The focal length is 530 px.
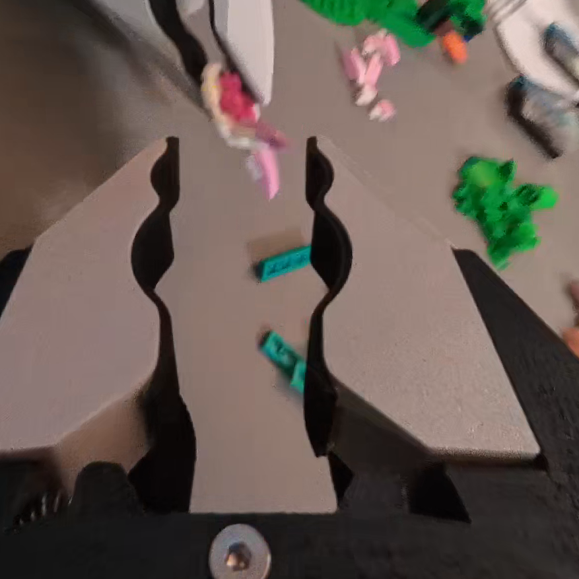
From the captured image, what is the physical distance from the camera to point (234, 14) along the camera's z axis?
14.1cm

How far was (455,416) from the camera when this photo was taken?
73mm

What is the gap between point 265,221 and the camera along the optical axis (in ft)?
0.719

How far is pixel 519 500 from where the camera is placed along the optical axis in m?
0.066

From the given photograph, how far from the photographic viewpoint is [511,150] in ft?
1.220
